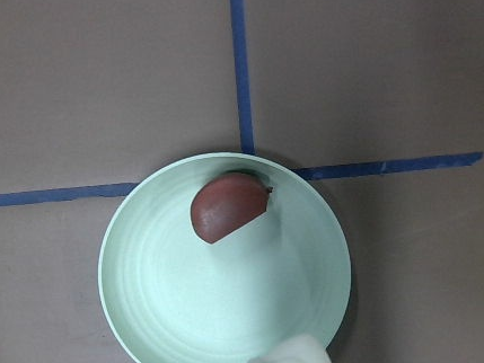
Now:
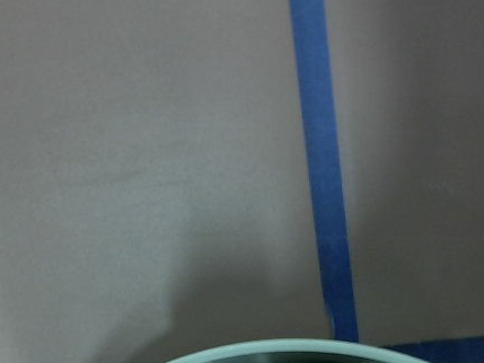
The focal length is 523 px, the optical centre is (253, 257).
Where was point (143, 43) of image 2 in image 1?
[173, 40]
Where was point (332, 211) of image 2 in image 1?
[245, 112]
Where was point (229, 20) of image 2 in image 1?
[207, 34]
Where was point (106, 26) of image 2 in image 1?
[159, 32]
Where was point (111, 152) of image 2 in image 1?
[157, 83]
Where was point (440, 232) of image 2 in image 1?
[288, 123]
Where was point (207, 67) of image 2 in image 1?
[198, 51]
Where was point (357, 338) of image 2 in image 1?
[255, 167]
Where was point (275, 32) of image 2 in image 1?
[225, 39]
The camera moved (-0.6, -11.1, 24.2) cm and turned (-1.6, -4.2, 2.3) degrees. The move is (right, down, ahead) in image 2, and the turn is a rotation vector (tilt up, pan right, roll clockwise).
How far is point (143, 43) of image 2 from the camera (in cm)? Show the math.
Match in image 1: (173, 40)
Lens distortion: small
With the camera's turn undone = (173, 40) rotated by (1.6, 4.2, -2.3) degrees = (202, 27)
Parallax in x = 202 − 143 = 59 px
Pixels from centre = 202 − 253 = -51 px
Depth = (focal length × move right − pixels from centre × move ahead) ÷ parallax = (523 × (-0.6) − (-51) × 24.2) ÷ 59 = (-313.8 − (-1234.2)) ÷ 59 = 920.4 ÷ 59 = 15.6 cm
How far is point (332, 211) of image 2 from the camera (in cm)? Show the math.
Match in image 1: (245, 112)
Lens distortion: small
With the camera's turn undone = (245, 112) rotated by (1.6, 4.2, -2.3) degrees = (277, 96)
Parallax in y = 96 − 211 = -115 px
Pixels from centre = 96 − 257 = -161 px
Depth = (focal length × move down − pixels from centre × move ahead) ÷ parallax = (523 × (-11.1) − (-161) × 24.2) ÷ (-115) = (-5805.3 − (-3896.2)) ÷ (-115) = -1909.1 ÷ (-115) = 16.6 cm
